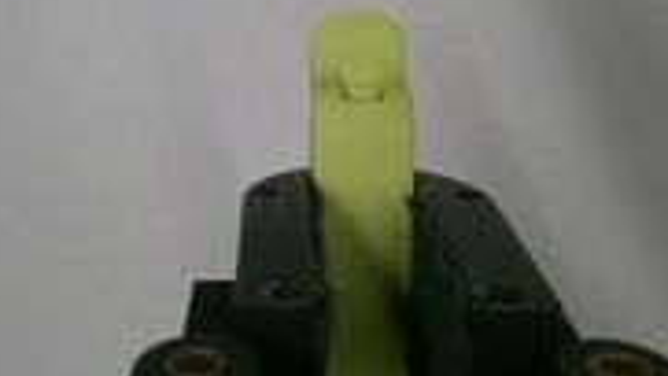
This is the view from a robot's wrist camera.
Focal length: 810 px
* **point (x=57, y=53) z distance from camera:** 189mm
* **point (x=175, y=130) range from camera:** 183mm
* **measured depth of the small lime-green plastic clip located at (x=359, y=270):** 94mm
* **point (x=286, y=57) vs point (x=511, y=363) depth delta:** 114mm
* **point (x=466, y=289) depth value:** 76mm
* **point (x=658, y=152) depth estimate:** 178mm
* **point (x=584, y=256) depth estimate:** 173mm
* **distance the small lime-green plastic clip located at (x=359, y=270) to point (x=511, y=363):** 25mm
